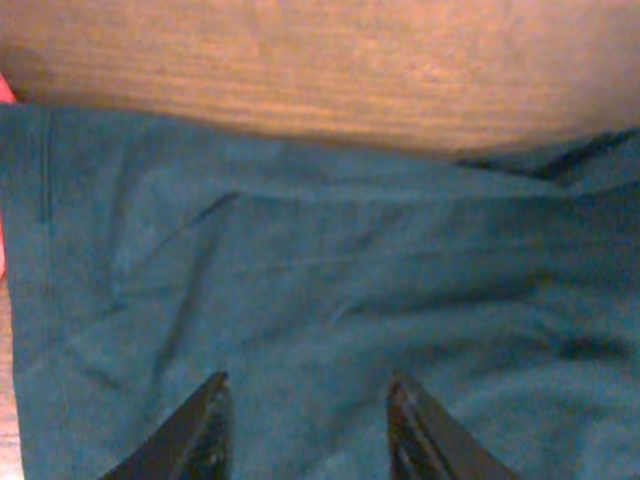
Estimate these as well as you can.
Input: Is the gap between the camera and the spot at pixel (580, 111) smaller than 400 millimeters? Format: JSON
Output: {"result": true}
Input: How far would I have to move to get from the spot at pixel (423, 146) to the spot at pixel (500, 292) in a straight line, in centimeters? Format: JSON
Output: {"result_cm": 9.4}
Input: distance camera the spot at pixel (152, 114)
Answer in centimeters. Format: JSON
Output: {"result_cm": 23.6}
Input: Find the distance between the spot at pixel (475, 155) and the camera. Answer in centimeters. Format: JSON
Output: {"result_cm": 25.5}
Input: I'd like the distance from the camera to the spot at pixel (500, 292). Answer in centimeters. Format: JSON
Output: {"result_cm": 24.5}
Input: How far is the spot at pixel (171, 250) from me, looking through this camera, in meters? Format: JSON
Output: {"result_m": 0.228}
